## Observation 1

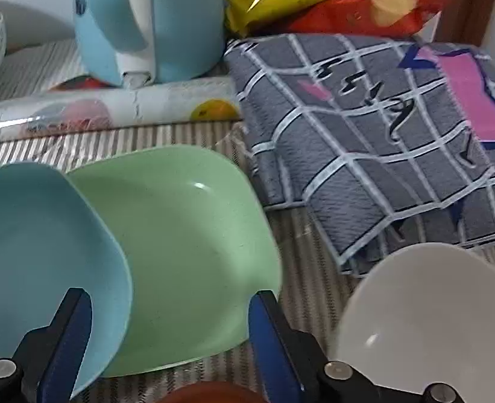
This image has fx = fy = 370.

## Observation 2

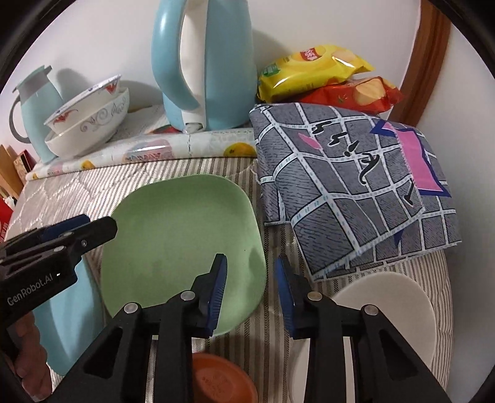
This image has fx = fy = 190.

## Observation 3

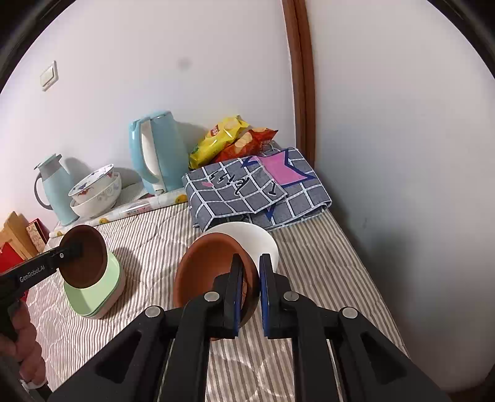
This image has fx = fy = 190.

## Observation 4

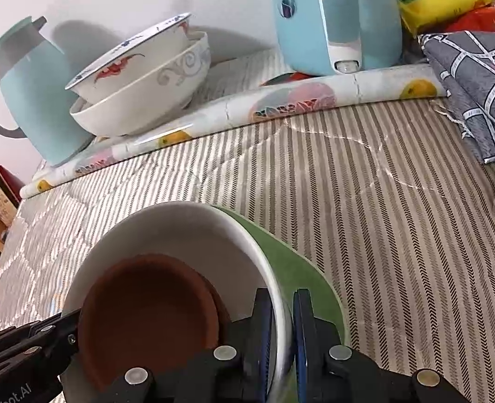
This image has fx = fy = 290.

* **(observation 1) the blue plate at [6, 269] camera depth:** 17.7 centimetres.
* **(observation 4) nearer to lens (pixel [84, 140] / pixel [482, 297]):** Pixel [482, 297].
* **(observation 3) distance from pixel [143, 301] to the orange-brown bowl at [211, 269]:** 22.1 centimetres.
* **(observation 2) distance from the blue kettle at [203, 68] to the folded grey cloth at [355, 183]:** 20.5 centimetres.
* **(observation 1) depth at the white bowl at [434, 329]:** 19.4 centimetres.
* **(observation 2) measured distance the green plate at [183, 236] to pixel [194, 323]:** 12.0 centimetres.
